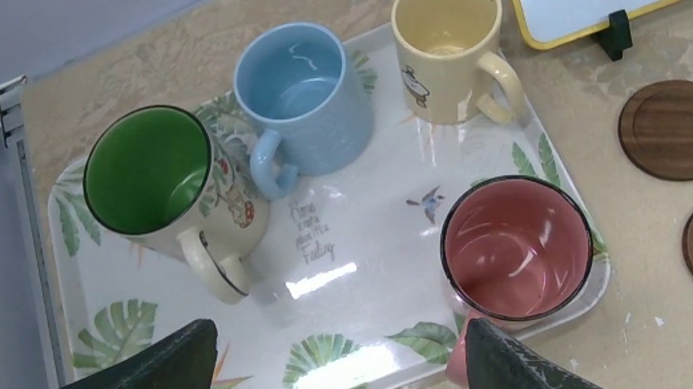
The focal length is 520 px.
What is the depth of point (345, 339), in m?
0.42
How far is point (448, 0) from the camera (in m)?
0.41
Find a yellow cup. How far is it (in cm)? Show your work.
Position in the image: (446, 13)
Opposite edges: (399, 63), (497, 40)
Size in pixels = sqrt((497 - 399)^2 + (63 - 40)^2) = 101 px
True size: about 7.5 cm
Depth = focal length * true size / size in pixels = 520 * 7.5 / 101 = 38.6 cm
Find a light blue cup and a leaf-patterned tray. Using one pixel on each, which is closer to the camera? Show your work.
Light blue cup: pixel (298, 85), depth: about 46.9 cm
Leaf-patterned tray: pixel (349, 317), depth: about 42.4 cm
Depths: 42.4 < 46.9
Closer to the camera: leaf-patterned tray
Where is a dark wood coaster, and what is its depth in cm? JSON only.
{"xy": [679, 129], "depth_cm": 41.7}
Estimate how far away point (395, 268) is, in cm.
42.8
